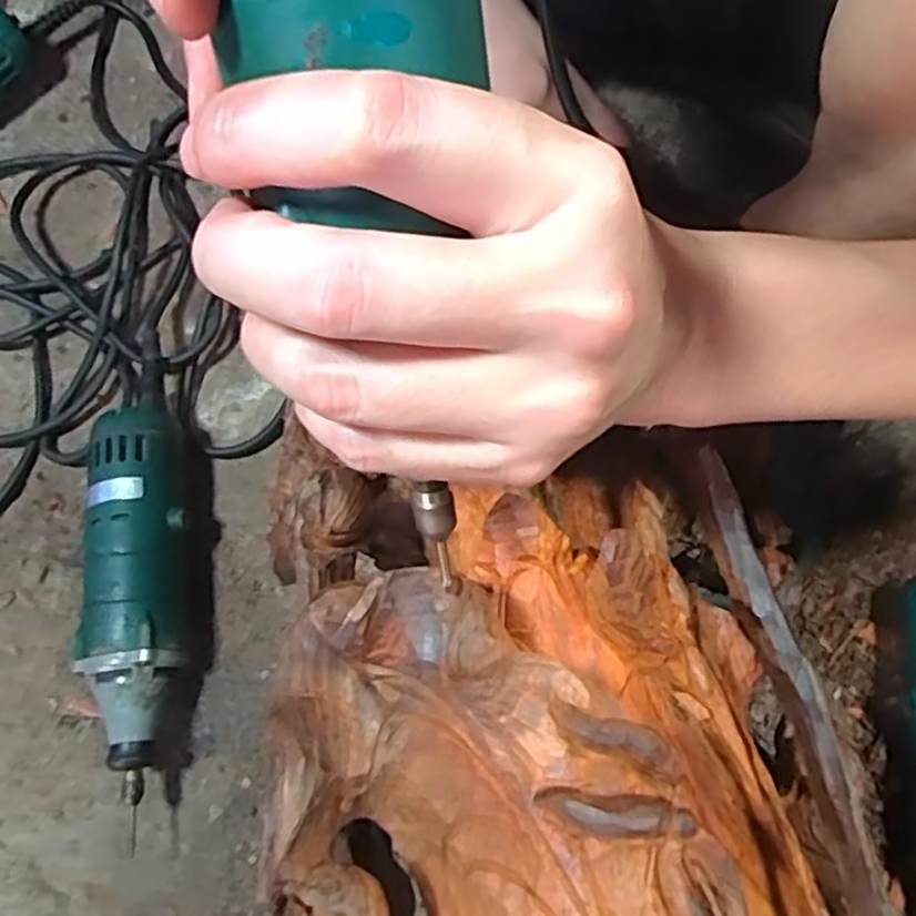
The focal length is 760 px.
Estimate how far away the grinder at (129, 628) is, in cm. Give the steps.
Opposite edges: (134, 405), (131, 854)
True size ≈ 25.0 cm
Size in pixels = √((134 - 131)² + (854 - 405)²) = 449 px
Depth = focal length · true size / size in pixels = 760 · 25.0 / 449 = 42.3 cm
